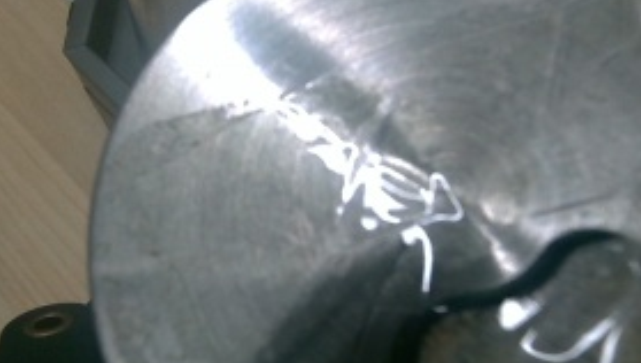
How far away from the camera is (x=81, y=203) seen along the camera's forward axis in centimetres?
32.1

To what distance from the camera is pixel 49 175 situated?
32.9cm

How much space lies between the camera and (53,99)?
0.357 m

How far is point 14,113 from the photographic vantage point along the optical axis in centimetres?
34.9

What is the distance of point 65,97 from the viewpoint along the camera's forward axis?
0.359 metres

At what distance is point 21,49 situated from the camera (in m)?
0.377

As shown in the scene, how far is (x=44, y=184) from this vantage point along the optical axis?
12.79 inches
